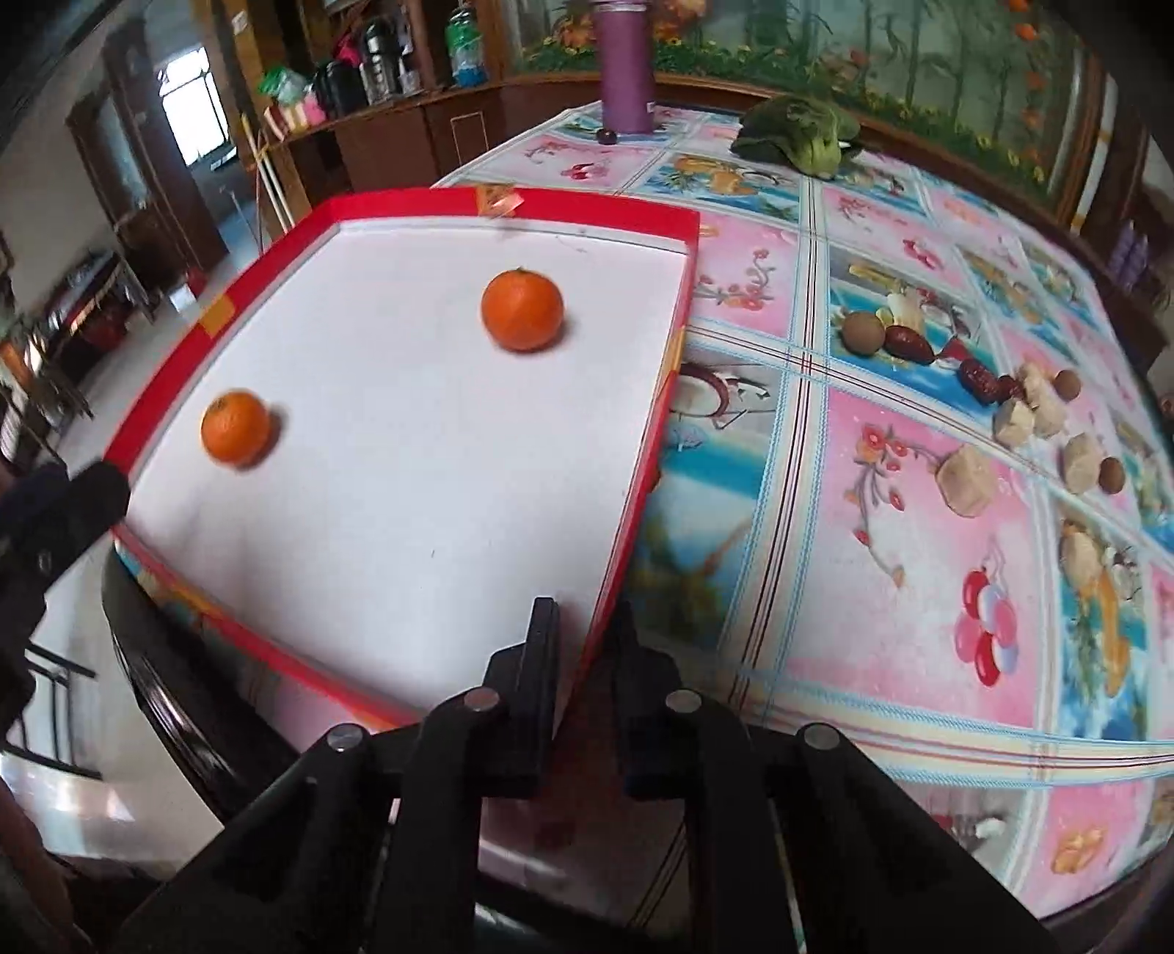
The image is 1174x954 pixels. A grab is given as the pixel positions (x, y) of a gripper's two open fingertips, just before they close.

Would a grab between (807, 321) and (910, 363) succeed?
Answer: Yes

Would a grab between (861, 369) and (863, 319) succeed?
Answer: Yes

